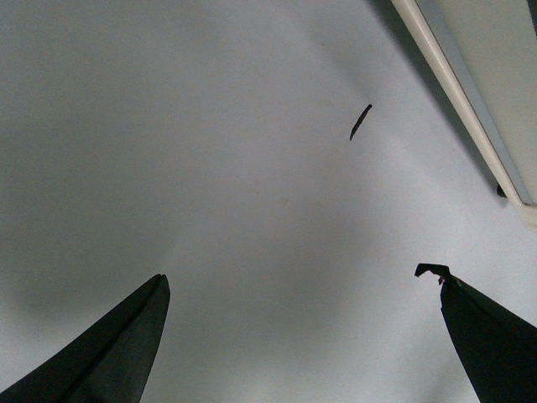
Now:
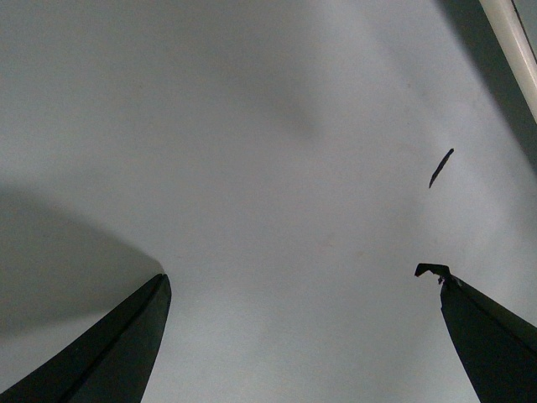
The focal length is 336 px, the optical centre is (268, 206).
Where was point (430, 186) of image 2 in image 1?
[350, 139]
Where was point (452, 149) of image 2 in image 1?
[370, 104]
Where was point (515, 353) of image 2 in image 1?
on the gripper
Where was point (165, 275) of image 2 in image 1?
on the gripper
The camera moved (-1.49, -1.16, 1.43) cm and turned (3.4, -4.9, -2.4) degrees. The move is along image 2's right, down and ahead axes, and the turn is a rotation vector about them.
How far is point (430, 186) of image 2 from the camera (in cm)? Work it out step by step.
In image 1: (350, 139)
Lens distortion: small
Without the rotation = (350, 139) rotated by (-3.4, 4.9, 2.4) degrees = (383, 162)
Disparity in x = 383 − 430 = -47 px
Pixels from centre = 383 − 268 = 115 px
Depth = (focal length × move right − pixels from centre × move ahead) / disparity = (336 × (-1.49) − 115 × 1.43) / (-47) = (-500.64 − 164.45) / (-47) = -665.09 / (-47) = 14.2 cm
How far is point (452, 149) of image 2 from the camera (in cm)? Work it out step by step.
In image 1: (370, 104)
Lens distortion: small
Without the rotation = (370, 104) rotated by (-3.4, 4.9, 2.4) degrees = (404, 128)
Disparity in x = 404 − 452 = -48 px
Pixels from centre = 404 − 268 = 136 px
Depth = (focal length × move right − pixels from centre × move ahead) / disparity = (336 × (-1.49) − 136 × 1.43) / (-48) = (-500.64 − 194.48) / (-48) = -695.12 / (-48) = 14.5 cm
